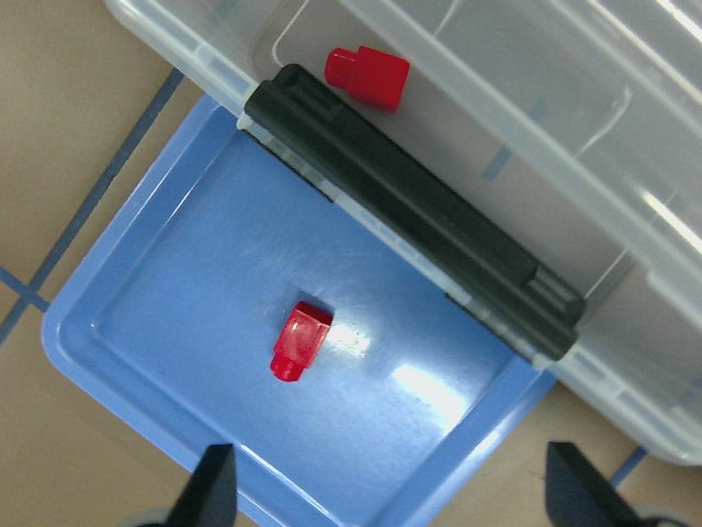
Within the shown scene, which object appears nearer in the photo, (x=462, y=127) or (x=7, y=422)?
(x=462, y=127)

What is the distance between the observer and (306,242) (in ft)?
1.292

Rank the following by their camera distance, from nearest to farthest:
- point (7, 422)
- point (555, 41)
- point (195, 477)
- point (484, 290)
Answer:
point (195, 477), point (484, 290), point (555, 41), point (7, 422)

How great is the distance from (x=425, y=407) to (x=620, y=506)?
304mm

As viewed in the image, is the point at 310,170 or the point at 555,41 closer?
the point at 310,170

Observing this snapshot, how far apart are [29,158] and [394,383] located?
0.335 meters

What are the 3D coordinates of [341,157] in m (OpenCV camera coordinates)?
(-0.006, -0.046, 0.221)

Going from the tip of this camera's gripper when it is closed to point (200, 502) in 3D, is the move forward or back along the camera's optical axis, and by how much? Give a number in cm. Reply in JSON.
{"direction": "back", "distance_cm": 4.8}

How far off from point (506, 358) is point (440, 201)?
21.8cm

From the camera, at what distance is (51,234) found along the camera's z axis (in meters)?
0.398

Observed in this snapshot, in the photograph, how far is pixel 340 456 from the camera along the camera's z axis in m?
0.414

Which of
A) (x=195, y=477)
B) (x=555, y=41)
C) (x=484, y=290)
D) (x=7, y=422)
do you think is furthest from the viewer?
(x=7, y=422)

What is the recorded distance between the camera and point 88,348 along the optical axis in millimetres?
396

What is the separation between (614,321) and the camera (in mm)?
391

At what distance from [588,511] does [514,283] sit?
119 mm

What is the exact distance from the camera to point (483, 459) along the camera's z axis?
386 mm

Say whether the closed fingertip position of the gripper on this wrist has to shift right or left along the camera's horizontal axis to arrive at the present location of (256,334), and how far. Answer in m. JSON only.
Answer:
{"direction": "left", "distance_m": 0.091}

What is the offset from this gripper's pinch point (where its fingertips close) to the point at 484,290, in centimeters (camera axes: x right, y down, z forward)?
(4.5, -4.6, 6.4)

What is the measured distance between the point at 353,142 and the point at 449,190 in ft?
0.158

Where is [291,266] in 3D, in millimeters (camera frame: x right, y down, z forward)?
(-50, 3, 397)

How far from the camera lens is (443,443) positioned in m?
0.410

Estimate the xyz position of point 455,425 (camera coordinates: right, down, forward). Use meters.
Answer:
(0.081, 0.131, 0.410)

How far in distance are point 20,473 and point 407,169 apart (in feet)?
1.386

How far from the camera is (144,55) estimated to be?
0.380m

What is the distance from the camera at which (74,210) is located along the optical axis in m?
0.396

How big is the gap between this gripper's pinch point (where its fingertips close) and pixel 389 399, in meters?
0.253
